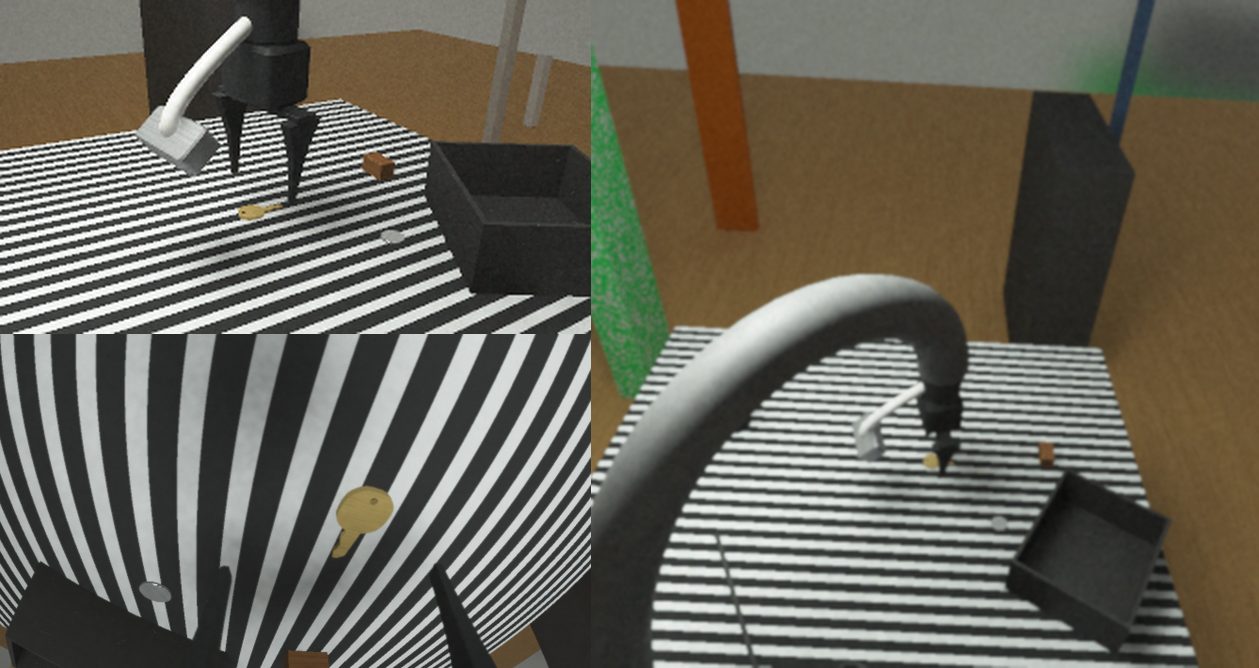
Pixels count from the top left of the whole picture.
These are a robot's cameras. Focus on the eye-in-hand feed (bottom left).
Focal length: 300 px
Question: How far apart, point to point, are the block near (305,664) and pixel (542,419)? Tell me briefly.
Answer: 24.9 cm

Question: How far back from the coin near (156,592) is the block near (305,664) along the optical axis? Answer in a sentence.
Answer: The gap is 5.7 cm.

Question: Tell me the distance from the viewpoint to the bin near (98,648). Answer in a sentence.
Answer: The camera is 16.6 cm from the bin near (98,648).

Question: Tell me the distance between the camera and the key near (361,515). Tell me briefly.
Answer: Estimated at 14.0 cm.

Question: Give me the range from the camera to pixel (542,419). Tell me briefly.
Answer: 10.9 cm or so.

